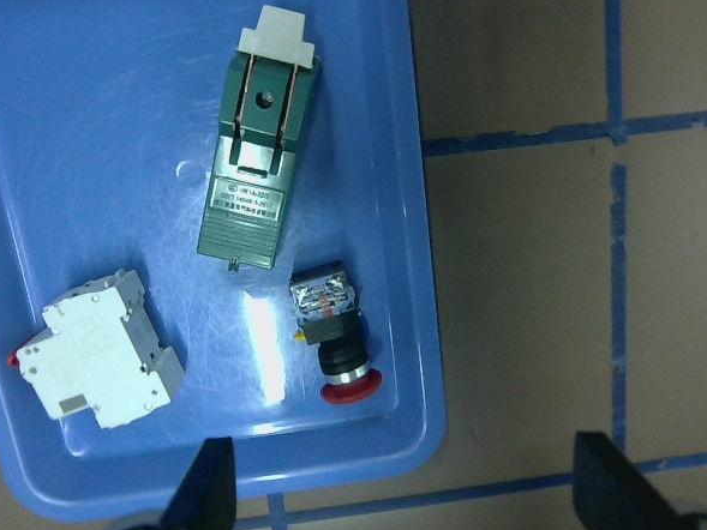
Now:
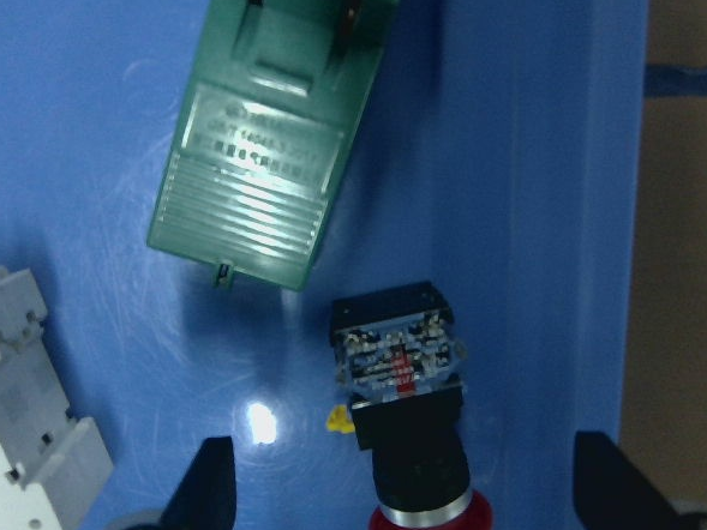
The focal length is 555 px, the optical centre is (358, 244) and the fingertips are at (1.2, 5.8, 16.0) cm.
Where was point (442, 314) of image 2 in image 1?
[341, 275]
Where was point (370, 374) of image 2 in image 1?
[309, 307]
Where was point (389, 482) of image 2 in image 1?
[325, 362]
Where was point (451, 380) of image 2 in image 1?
[349, 307]
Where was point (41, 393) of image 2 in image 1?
[147, 333]
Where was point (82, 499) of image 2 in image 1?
[173, 384]
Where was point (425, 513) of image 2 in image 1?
[345, 374]
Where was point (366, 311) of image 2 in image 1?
[305, 276]
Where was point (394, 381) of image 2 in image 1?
[321, 310]
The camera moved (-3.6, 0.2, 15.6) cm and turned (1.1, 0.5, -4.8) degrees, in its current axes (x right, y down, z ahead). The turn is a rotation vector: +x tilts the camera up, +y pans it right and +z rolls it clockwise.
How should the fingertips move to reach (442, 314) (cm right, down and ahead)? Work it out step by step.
In image 1: (341, 275)
Lens distortion: small
Without the rotation = (341, 275) rotated by (-1.1, -0.5, 4.8) degrees = (333, 284)
Parallax in x = 333 - 442 = -109 px
Pixels from centre = 333 - 358 = -25 px
Depth = (focal length × move right - pixels from centre × move ahead) / parallax = (555 × (-3.6) - (-25) × 15.6) / (-109) = (-1998 - (-390)) / (-109) = -1608 / (-109) = 14.8 cm
Right of the camera = (x - centre x) × depth / focal length = (442 - 358) × 14.8 / 555 = 2.2 cm
Down from the camera = (y - centre y) × depth / focal length = (314 - 244) × 14.8 / 555 = 1.9 cm
From the fingertips = (right, down, depth) - fingertips = (2.2, 1.9, 14.8) - (1.2, 5.8, 16.0) = (1.0, -3.9, -1.2) cm
Is that point where the fingertips would close? no
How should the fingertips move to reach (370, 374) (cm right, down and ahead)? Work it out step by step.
In image 1: (309, 307)
Lens distortion: small
Without the rotation = (309, 307) rotated by (-1.1, -0.5, 4.8) degrees = (298, 313)
Parallax in x = 298 - 370 = -72 px
Pixels from centre = 298 - 358 = -60 px
Depth = (focal length × move right - pixels from centre × move ahead) / parallax = (555 × (-3.6) - (-60) × 15.6) / (-72) = (-1998 - (-936)) / (-72) = -1062 / (-72) = 14.8 cm
Right of the camera = (x - centre x) × depth / focal length = (370 - 358) × 14.8 / 555 = 0.3 cm
Down from the camera = (y - centre y) × depth / focal length = (374 - 244) × 14.8 / 555 = 3.5 cm
From the fingertips = (right, down, depth) - fingertips = (0.3, 3.5, 14.8) - (1.2, 5.8, 16.0) = (-0.9, -2.3, -1.2) cm
Is that point where the fingertips would close? no
